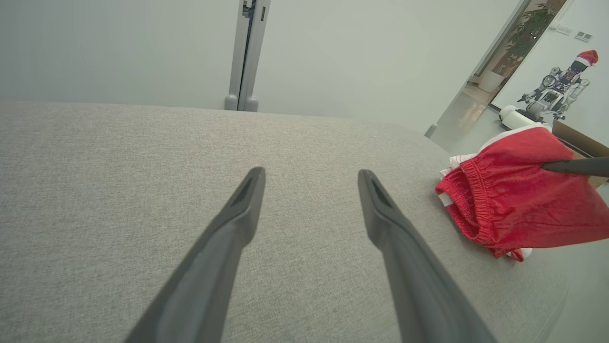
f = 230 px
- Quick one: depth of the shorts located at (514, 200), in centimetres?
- About 30.2 centimetres
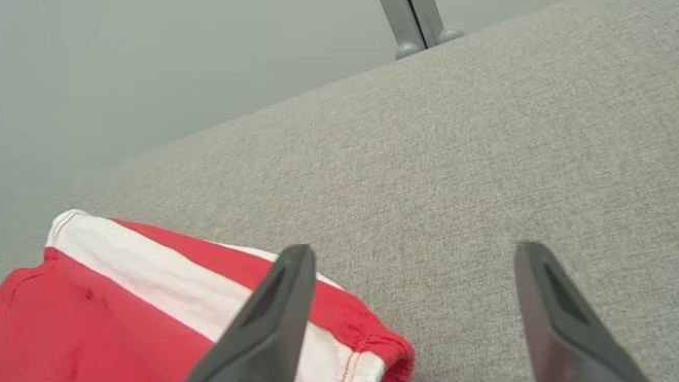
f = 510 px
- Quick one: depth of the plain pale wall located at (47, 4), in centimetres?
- About 80.8 centimetres
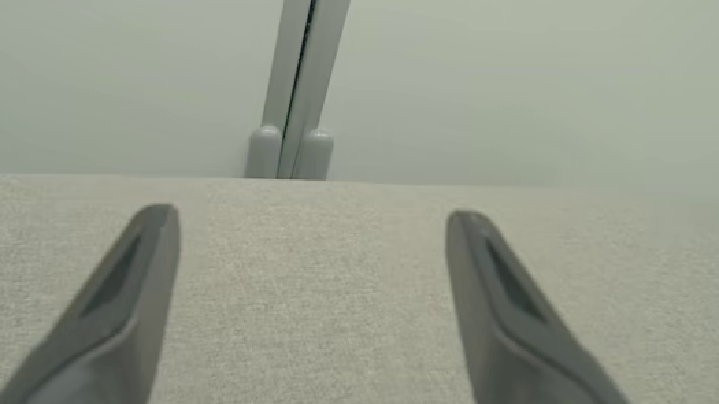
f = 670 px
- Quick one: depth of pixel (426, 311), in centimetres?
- About 36.8 centimetres
